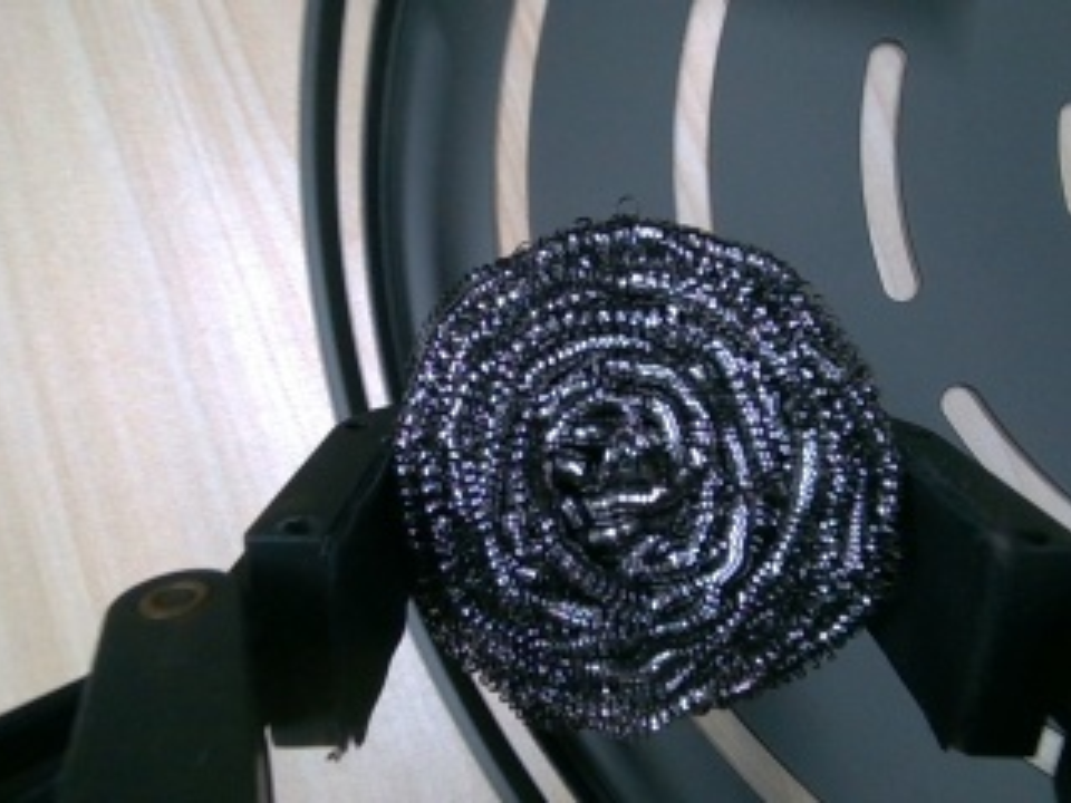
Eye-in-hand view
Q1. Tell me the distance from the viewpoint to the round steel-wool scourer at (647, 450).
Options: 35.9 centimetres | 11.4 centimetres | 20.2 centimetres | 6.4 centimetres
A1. 6.4 centimetres

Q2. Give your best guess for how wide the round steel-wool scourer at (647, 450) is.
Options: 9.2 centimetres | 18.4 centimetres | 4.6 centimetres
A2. 4.6 centimetres

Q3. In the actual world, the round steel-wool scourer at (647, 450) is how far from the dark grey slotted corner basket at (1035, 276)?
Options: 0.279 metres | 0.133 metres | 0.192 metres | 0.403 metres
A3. 0.133 metres

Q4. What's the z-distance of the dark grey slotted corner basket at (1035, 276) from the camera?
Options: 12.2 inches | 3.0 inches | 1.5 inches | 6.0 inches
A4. 6.0 inches

